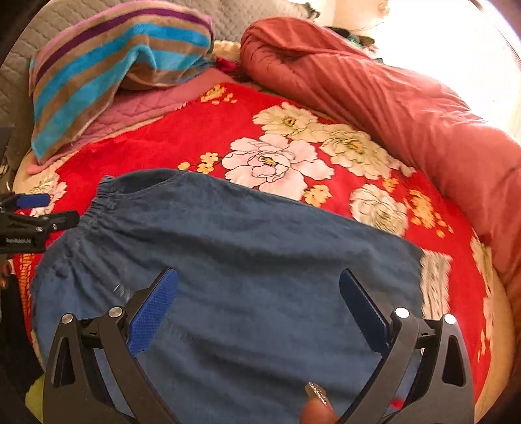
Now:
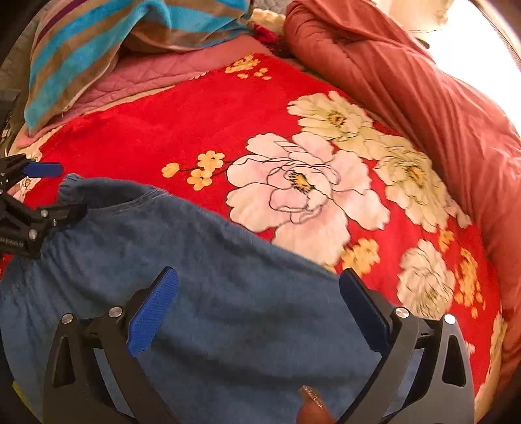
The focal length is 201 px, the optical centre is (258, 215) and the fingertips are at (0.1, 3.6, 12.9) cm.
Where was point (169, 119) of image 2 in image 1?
[170, 138]
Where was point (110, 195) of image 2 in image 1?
[149, 179]
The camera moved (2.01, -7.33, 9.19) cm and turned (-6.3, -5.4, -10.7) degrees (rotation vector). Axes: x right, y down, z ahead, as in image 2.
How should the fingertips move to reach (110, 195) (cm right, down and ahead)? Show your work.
Same point in image 1: (149, 179)
Lens distortion: too large to triangulate
Estimated depth ≈ 12.9 cm
Right of the camera ≈ -12.0 cm
Down from the camera ≈ -1.6 cm
From the fingertips = (right, down, depth) − fingertips = (-12.0, -1.6, 12.9) − (0.1, 3.6, 12.9) = (-12.1, -5.2, 0.0) cm
Between the fingers? no
